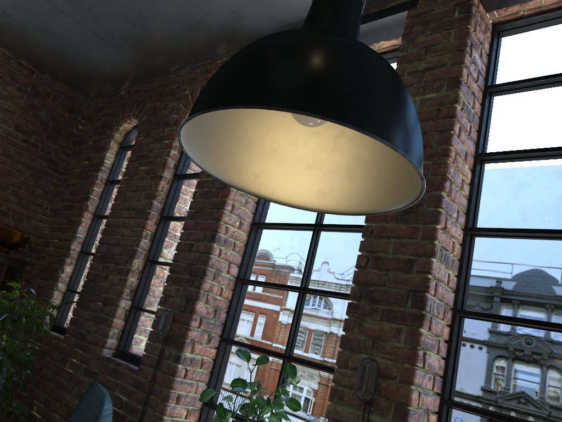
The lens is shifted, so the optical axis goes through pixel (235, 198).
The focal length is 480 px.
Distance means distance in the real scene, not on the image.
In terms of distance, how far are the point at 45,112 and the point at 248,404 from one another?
327 cm

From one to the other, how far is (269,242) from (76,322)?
150 cm

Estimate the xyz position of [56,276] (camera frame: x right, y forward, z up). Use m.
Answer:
(-1.39, 3.76, -0.61)

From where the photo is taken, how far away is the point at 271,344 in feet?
8.16

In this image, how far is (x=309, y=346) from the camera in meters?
2.33

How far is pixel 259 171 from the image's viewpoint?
1.29 meters

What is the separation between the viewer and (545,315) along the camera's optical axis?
5.67ft

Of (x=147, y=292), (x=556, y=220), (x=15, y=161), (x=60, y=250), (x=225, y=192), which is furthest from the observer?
(x=15, y=161)

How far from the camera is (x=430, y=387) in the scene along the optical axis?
1.75 metres

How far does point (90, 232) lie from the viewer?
3.92 meters

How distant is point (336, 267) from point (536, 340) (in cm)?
90

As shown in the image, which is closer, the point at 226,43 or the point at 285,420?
the point at 285,420

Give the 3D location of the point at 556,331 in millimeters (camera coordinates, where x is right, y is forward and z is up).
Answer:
(1123, 1686, -462)

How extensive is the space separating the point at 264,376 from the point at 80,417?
0.92m

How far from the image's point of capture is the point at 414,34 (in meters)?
2.27

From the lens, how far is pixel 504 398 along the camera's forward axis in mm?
1716

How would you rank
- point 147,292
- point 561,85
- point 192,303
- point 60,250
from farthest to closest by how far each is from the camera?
point 60,250 > point 147,292 > point 192,303 > point 561,85

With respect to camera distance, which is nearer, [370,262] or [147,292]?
[370,262]

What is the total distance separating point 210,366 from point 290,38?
211 centimetres

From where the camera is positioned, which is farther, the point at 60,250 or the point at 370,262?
the point at 60,250

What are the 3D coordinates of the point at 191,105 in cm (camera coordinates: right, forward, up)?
(-31, 339, 65)

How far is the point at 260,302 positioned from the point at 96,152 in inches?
87.8

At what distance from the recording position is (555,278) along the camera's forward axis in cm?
175
